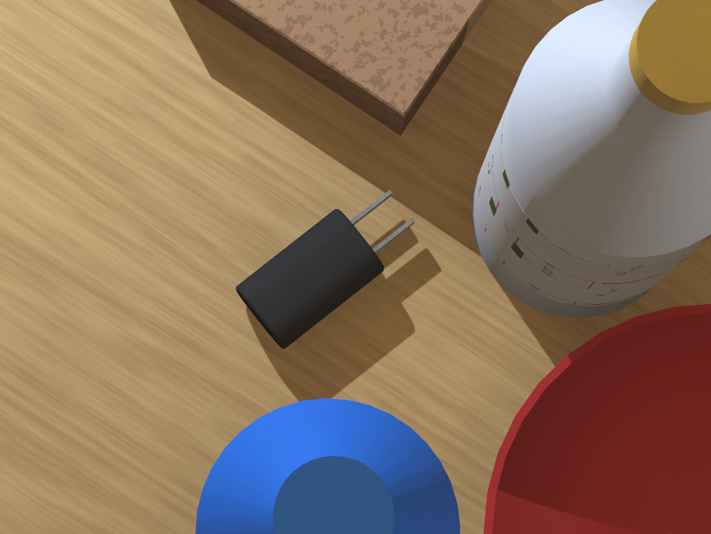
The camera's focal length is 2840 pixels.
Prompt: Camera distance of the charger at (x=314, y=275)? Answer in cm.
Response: 98.9 cm

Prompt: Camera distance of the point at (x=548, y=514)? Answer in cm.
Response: 99.0 cm

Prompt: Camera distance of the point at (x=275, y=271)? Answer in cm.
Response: 99.1 cm

